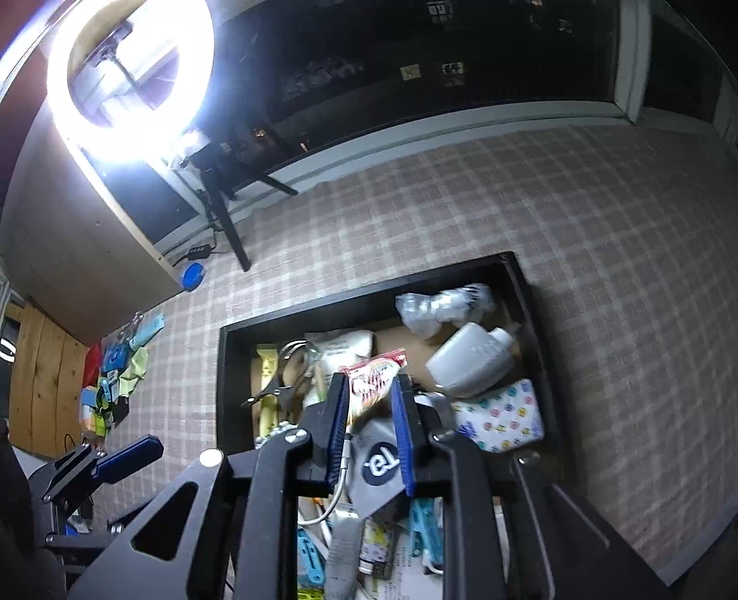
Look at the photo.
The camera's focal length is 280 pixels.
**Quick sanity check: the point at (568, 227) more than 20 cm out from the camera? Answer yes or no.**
yes

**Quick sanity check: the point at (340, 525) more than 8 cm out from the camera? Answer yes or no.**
yes

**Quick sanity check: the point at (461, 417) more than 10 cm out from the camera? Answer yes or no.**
yes

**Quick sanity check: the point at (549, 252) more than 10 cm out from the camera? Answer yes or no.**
yes

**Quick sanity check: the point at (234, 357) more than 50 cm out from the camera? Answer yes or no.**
no

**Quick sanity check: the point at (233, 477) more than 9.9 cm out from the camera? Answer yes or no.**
no

